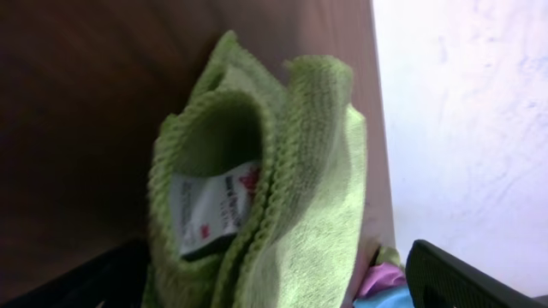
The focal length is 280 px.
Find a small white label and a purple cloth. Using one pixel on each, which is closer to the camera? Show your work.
Small white label: at (210, 200), depth ≈ 8.3 cm
Purple cloth: at (385, 276), depth ≈ 59.3 cm
Compare the depths: 8.3 < 59.3
Answer: small white label
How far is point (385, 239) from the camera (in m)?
0.671
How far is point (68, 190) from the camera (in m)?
0.085
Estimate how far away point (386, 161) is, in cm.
45.8
